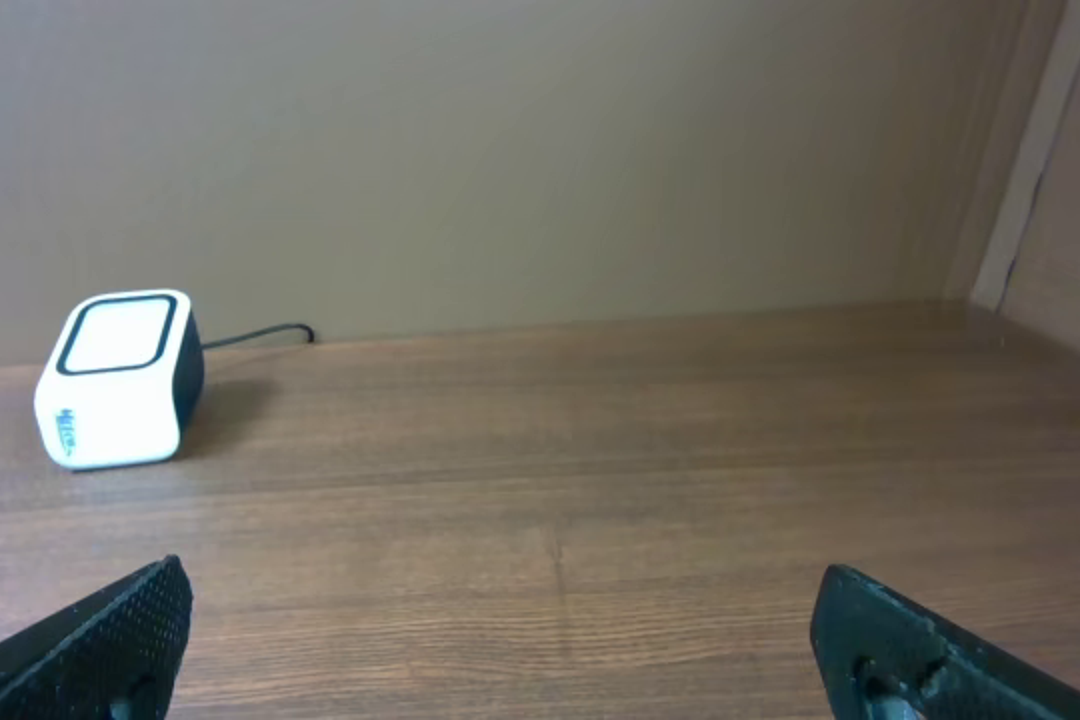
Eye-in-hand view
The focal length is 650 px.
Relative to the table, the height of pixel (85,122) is 209 mm.
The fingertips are 185 mm off the table.
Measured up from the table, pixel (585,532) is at 0 mm.
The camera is 258 mm above the table.
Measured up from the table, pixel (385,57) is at 246 mm.
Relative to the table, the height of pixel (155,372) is 62 mm.
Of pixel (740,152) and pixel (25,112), pixel (740,152) is lower.
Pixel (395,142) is 180 mm above the table.
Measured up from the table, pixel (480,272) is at 58 mm.
